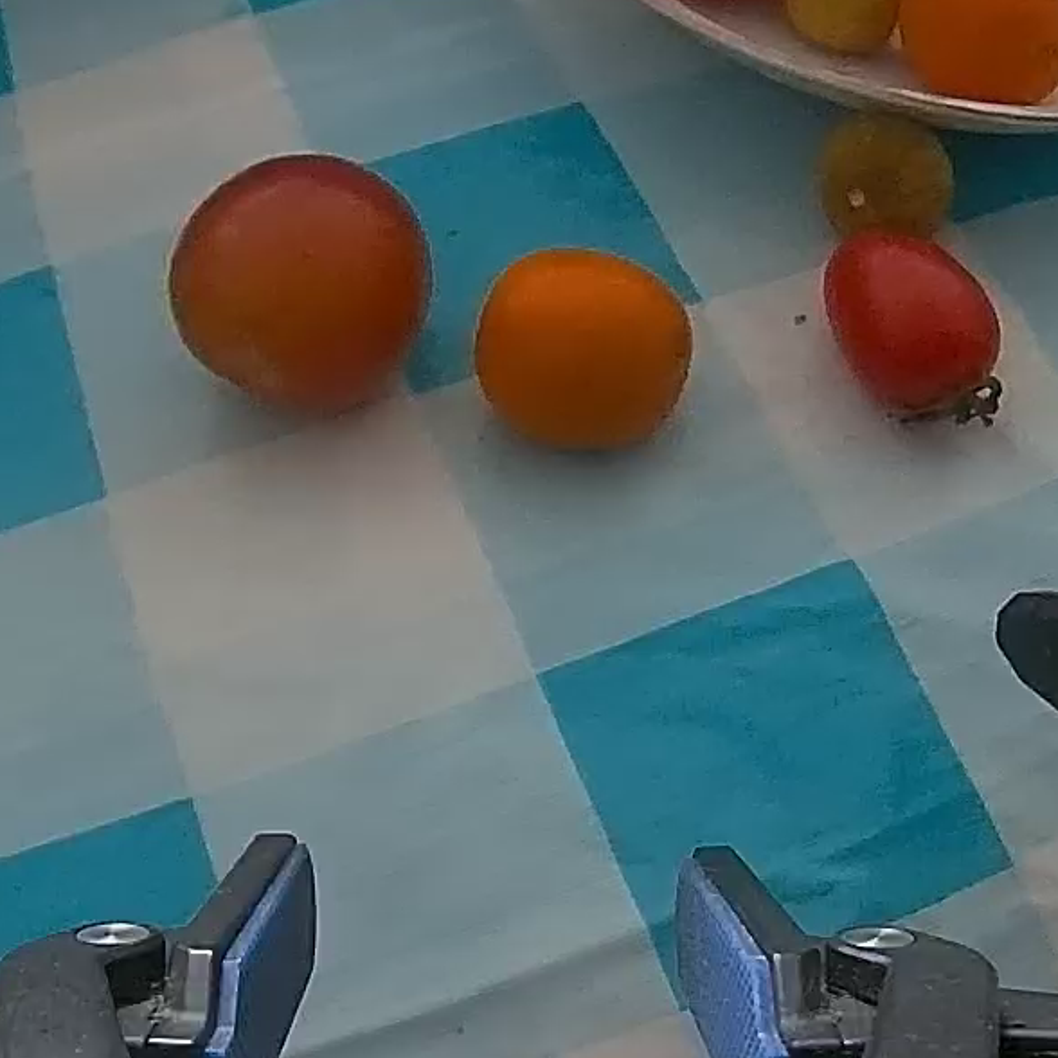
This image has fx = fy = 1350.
Query: For someone standing behind the camera and looking the same way, is the large red tomato at [303, 263] to their left or right?
Result: left
Query: Were the orange at [582, 337] and the large red tomato at [303, 263] swapped, would the camera then see the large red tomato at [303, 263] to the left or right of the orange at [582, 337]?
Result: right
Query: A tool is carried from the small red tomato at [913, 321] straight over to the orange at [582, 337]. Does it head left or right in the picture?
Result: left
